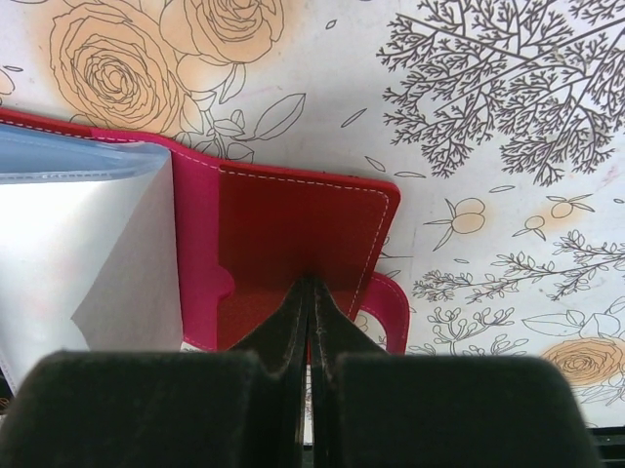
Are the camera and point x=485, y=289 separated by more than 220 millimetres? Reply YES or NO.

NO

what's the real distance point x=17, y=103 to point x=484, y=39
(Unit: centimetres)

14.0 centimetres

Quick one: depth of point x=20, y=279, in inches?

4.6 inches

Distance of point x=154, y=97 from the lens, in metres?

0.115 metres

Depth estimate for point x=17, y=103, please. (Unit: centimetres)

11.9 centimetres

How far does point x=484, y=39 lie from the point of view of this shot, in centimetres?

9.9 centimetres

